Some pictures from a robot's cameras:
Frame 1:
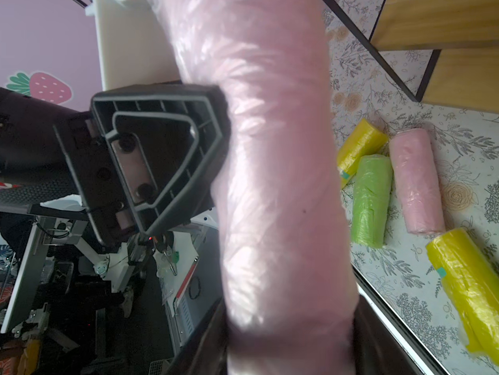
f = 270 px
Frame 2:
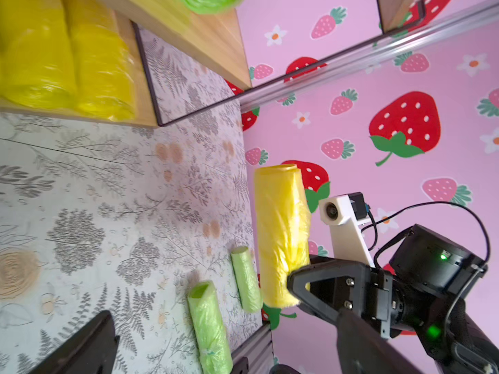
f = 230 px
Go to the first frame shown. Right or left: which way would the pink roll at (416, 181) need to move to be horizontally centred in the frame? Left.
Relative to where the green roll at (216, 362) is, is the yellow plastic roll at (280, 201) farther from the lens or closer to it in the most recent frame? Closer.
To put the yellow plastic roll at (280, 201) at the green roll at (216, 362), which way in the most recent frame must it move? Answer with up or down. Down.
